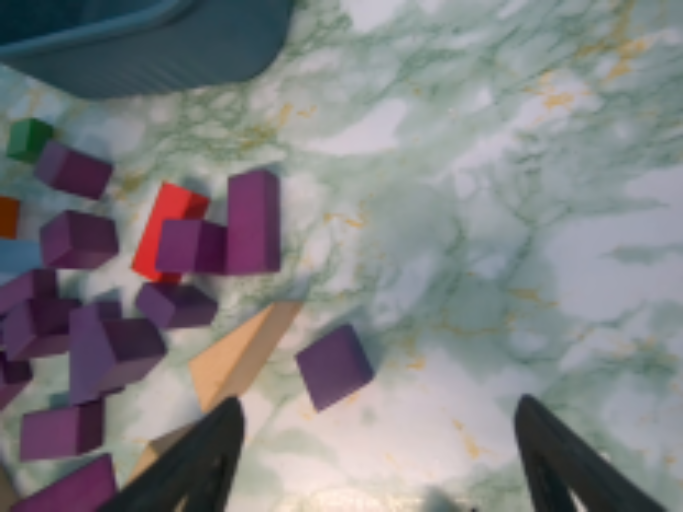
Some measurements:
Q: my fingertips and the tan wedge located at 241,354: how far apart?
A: 79 mm
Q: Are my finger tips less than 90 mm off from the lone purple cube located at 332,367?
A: yes
